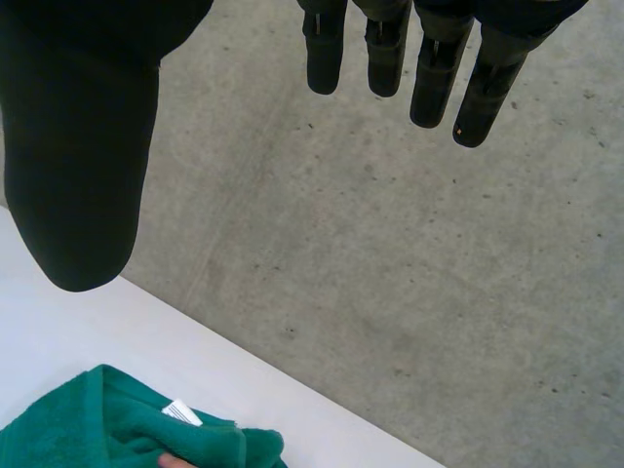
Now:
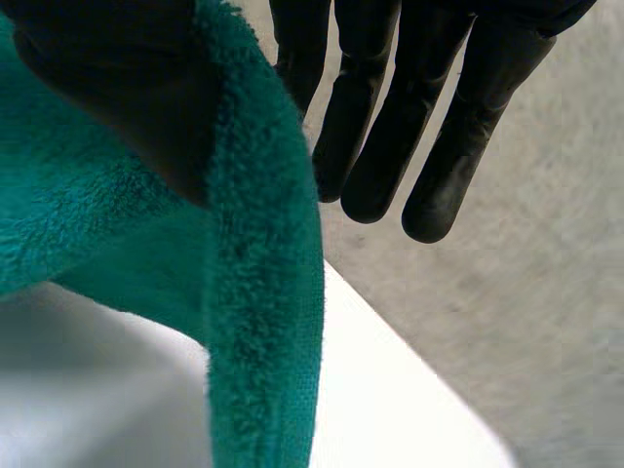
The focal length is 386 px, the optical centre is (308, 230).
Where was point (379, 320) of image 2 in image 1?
[333, 405]
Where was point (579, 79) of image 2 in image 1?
[429, 149]
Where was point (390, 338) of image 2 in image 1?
[348, 422]
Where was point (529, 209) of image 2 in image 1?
[429, 262]
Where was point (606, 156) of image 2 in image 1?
[471, 204]
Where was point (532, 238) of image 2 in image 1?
[440, 287]
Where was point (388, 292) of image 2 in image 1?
[332, 374]
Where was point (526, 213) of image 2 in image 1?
[427, 266]
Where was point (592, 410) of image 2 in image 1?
[542, 427]
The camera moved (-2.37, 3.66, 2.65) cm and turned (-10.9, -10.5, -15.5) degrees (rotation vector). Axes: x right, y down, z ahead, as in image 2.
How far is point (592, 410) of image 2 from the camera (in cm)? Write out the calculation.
Match in image 1: (542, 427)
Lens distortion: small
Without the rotation = (542, 427) rotated by (10.9, 10.5, 15.5) degrees = (565, 424)
Shift in x = 565 − 592 = -27 px
Pixels from centre = 565 − 308 = 257 px
Depth = (focal length × move right − pixels from centre × move ahead) ÷ shift = (386 × (-2.37) − 257 × 2.65) ÷ (-27) = (-914.82 − 681.05) ÷ (-27) = -1595.87 ÷ (-27) = 59.1 cm
